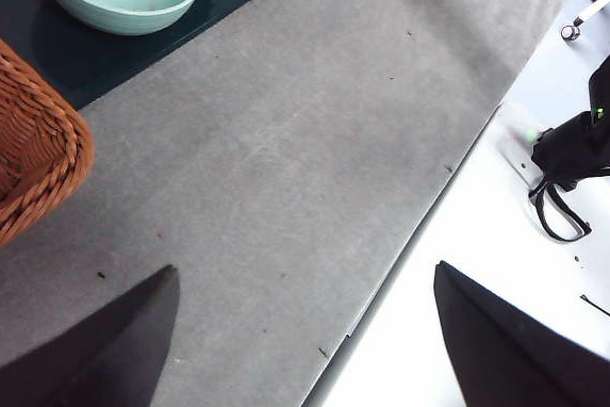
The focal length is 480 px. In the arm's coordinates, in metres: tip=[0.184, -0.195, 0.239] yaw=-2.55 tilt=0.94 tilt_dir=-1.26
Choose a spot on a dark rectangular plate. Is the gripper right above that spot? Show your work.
Dark rectangular plate: pixel (83, 61)
Spot straight below the gripper: (185, 378)
Error right in the image: about -0.102 m
Error up in the image: about 0.206 m
Image right, in the arm's axes = (cos(yaw), sin(yaw)) = (cos(-2.55), sin(-2.55)) = (-0.830, -0.558)
Image up, in the arm's axes = (-sin(yaw), cos(yaw)) = (0.558, -0.830)
Move = error right * image right + error up * image up = -0.102 * (-0.830, -0.558) + 0.206 * (0.558, -0.830) = (0.200, -0.114) m
Target = tip + move = (0.184, -0.195) + (0.200, -0.114) = (0.384, -0.309) m
Distance to move = sqrt(0.200^2 + (-0.114)^2) = 0.230 m
Lined up (within 0.02 m)? 0.230 >= 0.02, so no
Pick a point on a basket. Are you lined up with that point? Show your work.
Basket: pixel (27, 146)
Spot straight below the gripper: (185, 378)
Error right in the image: about -0.113 m
Error up in the image: about 0.117 m
Image right, in the arm's axes = (cos(yaw), sin(yaw)) = (cos(-2.55), sin(-2.55)) = (-0.830, -0.558)
Image up, in the arm's axes = (-sin(yaw), cos(yaw)) = (0.558, -0.830)
Move = error right * image right + error up * image up = -0.113 * (-0.830, -0.558) + 0.117 * (0.558, -0.830) = (0.159, -0.034) m
Target = tip + move = (0.184, -0.195) + (0.159, -0.034) = (0.343, -0.229) m
Distance to move = sqrt(0.159^2 + (-0.034)^2) = 0.163 m
Lined up (within 0.02 m)? 0.163 >= 0.02, so no
